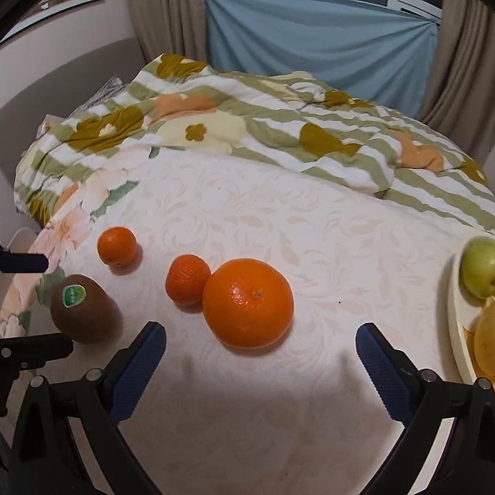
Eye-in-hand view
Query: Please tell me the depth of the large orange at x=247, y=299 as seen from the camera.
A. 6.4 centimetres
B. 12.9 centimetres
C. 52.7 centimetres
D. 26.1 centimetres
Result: B
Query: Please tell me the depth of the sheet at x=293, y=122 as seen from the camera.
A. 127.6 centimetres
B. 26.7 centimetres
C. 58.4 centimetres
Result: C
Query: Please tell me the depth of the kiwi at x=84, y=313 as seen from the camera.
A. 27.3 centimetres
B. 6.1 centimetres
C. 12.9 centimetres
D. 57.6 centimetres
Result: C
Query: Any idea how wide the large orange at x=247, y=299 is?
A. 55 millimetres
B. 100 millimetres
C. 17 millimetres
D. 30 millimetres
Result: A
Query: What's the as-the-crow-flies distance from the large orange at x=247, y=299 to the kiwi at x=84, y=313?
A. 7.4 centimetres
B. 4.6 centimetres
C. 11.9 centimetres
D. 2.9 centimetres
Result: C
